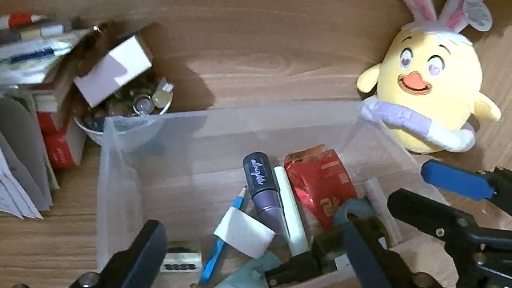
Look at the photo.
From the camera's view, which side of the white tube at column 380, row 202 faces away from the white tape roll, right or left, so a sideways reach there won't hit the white tape roll?
Answer: right
If each object's y is its pixel distance from the top edge of the image, which is nearer zero, the yellow plush chick or the red packet at column 322, row 188?
Answer: the yellow plush chick
Scanning the image column by column from left to right, which do you reach first, the white tube at column 380, row 202 or the white tape roll?
Answer: the white tape roll
If a scanner moves across this frame right to left, which of the pale green tube at column 291, row 211 or the yellow plush chick gets scanned earlier?
Answer: the yellow plush chick
Would shoving the yellow plush chick leftward bring it closer to the middle of the picture?
Answer: yes
Taking image rows numbered from the bottom, is the row of the yellow plush chick minus the row of the red packet at column 322, row 188 positive or negative?
Answer: positive
